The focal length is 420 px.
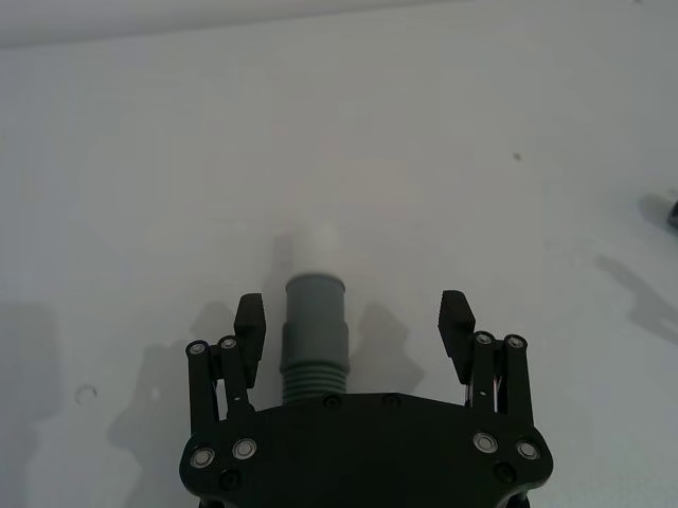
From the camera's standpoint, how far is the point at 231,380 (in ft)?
0.46

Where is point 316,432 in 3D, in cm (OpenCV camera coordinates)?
(-0.7, 5.0, 11.3)

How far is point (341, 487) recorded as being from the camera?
0.10 metres

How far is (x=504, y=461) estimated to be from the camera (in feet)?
0.33

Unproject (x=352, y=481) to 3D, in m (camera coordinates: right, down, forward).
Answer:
(0.003, 0.056, 0.099)

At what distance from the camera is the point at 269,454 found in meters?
0.10

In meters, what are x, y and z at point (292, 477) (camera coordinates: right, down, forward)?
(-0.011, 0.055, 0.099)

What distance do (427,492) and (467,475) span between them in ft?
0.04

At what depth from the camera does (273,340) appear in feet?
0.66

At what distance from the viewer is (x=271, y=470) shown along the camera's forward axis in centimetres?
10.1

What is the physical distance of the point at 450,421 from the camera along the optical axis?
0.375ft

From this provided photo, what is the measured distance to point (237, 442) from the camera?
10.8 centimetres

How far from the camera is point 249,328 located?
159 millimetres
